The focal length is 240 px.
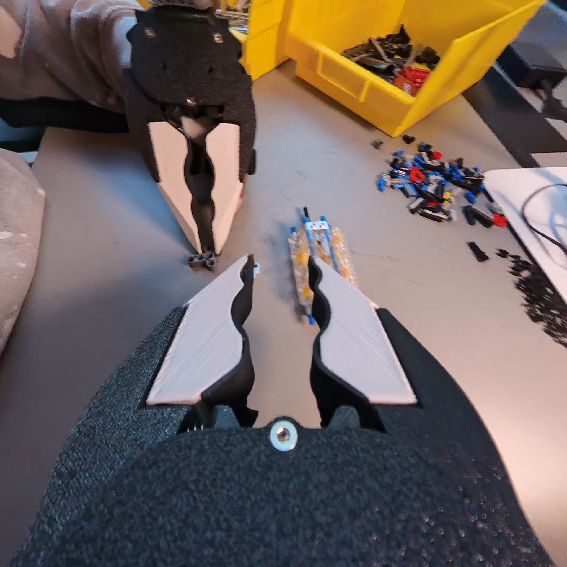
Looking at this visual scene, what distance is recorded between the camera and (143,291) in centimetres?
19.7

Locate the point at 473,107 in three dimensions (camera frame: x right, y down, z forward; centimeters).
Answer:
(29.8, -27.6, 37.2)

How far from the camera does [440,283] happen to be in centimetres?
22.6

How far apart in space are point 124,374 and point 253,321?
128 millimetres

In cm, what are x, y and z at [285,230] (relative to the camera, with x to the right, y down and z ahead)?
(0.2, -5.3, 23.7)

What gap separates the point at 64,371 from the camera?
0.166m

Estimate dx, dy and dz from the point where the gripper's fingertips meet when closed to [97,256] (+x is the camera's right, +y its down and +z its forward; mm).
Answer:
(-162, -9, 54)

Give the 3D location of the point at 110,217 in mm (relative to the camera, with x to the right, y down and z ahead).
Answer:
(-164, -62, 225)

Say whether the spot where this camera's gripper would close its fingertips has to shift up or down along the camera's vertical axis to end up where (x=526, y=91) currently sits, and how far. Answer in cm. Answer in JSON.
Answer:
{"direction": "up", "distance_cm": 31.8}

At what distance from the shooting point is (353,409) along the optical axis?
0.060m

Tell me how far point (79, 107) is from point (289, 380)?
363mm

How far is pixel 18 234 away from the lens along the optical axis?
19.0cm

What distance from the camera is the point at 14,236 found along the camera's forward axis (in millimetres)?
187

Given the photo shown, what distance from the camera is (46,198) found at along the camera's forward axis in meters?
0.227

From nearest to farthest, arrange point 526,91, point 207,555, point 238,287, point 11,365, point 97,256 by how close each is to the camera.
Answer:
point 207,555, point 238,287, point 11,365, point 97,256, point 526,91

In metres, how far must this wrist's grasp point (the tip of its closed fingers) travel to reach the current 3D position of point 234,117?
0.120

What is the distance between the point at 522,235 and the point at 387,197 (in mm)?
147

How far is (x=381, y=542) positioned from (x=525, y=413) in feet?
0.750

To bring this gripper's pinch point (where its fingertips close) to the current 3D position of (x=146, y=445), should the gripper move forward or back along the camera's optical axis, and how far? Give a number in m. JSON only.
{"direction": "back", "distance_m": 0.099}

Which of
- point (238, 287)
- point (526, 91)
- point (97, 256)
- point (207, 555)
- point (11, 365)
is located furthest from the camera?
point (526, 91)

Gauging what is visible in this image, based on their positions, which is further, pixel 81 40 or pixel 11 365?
pixel 81 40

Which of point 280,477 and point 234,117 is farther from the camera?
point 234,117

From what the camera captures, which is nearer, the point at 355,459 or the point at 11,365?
the point at 355,459

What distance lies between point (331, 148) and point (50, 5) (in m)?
0.287

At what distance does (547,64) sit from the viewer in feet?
1.308

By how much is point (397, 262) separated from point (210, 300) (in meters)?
0.197

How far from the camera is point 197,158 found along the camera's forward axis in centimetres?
23.9
